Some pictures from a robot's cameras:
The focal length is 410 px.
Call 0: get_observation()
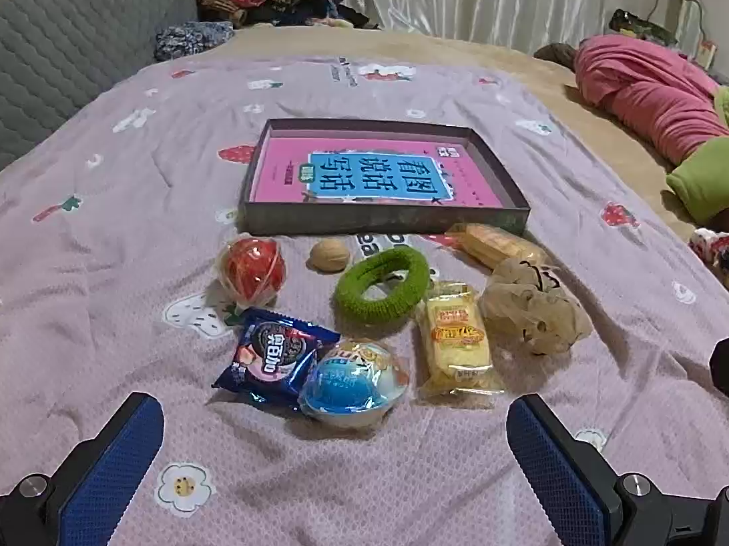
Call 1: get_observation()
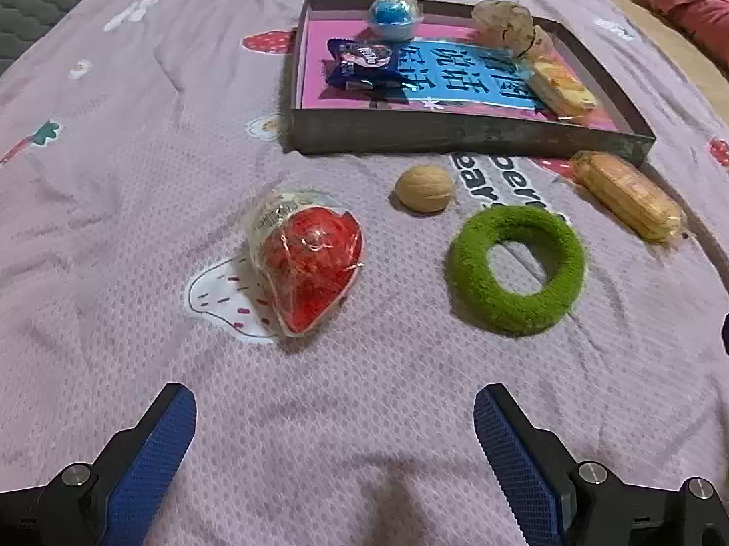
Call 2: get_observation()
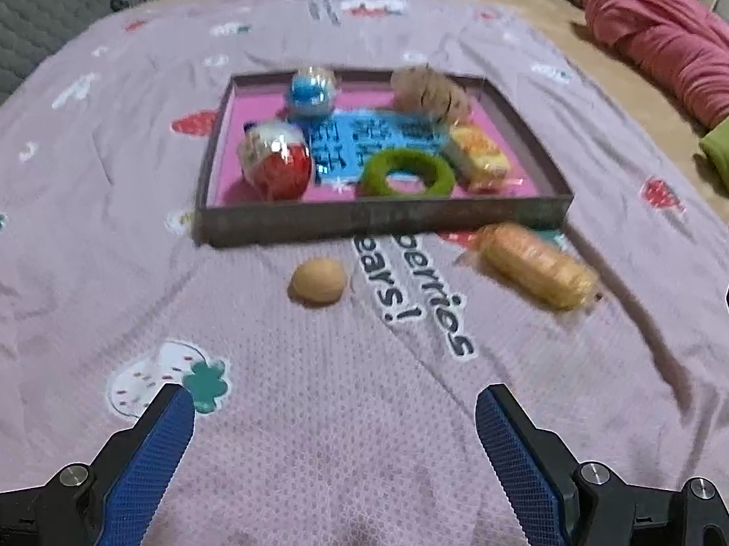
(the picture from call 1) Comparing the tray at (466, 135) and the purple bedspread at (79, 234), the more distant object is the tray.
